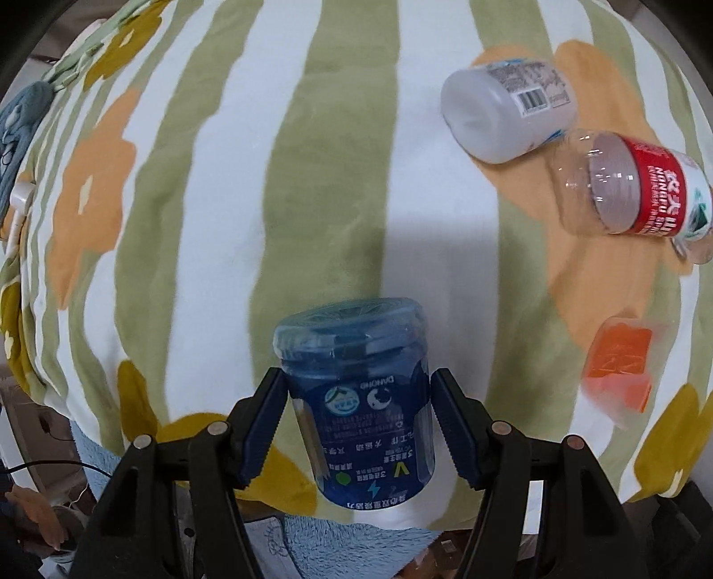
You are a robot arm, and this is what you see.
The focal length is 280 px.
(1) Can you see the blue plastic cup? (Y/N)
Solution: Y
(2) What's the distance to point [439, 220] from the camera position (cm)? Leave out the unit.
Solution: 12.5
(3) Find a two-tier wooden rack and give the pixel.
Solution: not found
(4) Between point [280, 435] and point [170, 215], how far is it (cm)? Leave out the unit.
Solution: 15.4
